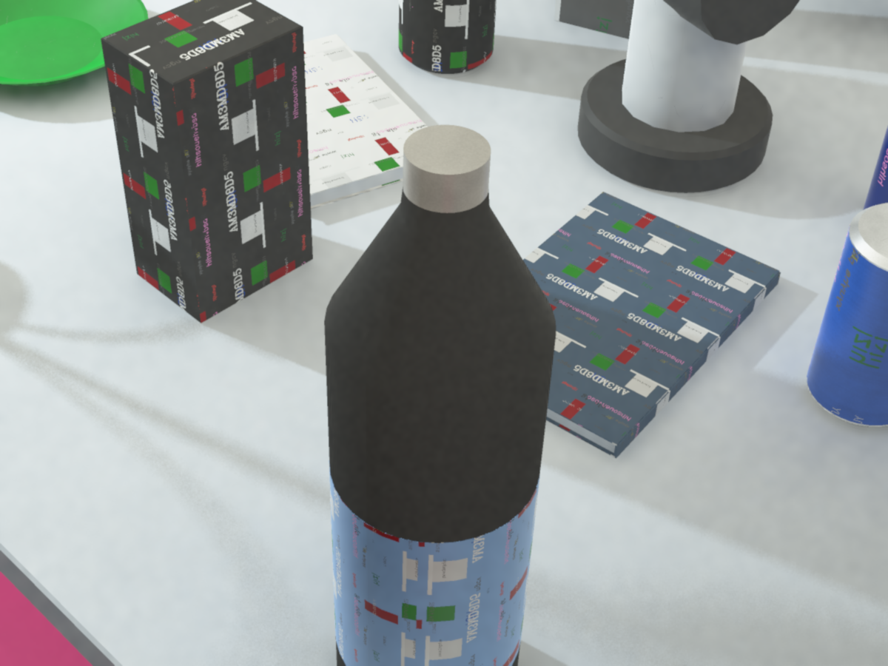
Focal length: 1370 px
Input: I need to know which of the bottle near (x=436, y=422) and the book near (x=635, y=314) is farther from the camera. Tell me briefly.
Output: The book is the more distant one.
Input: I need to know which of the point at (x=502, y=365) and the box near (x=212, y=149) is farther from the camera. Tell me briefly.
Output: The box near (x=212, y=149) is the more distant one.
Input: I need to know which of the point at (x=110, y=123) and the point at (x=540, y=283) is farther from the camera. Tell me briefly.
Output: The point at (x=110, y=123) is the more distant one.
Input: I need to know which of the point at (x=462, y=24) and the point at (x=163, y=289) is farther from the camera. Tell me briefly.
Output: The point at (x=462, y=24) is the more distant one.
Input: Work out how far the point at (x=733, y=76) is from the camera's viewpoint. A rough figure will do. Tell me briefly.
Output: The camera is 0.96 m from the point at (x=733, y=76).
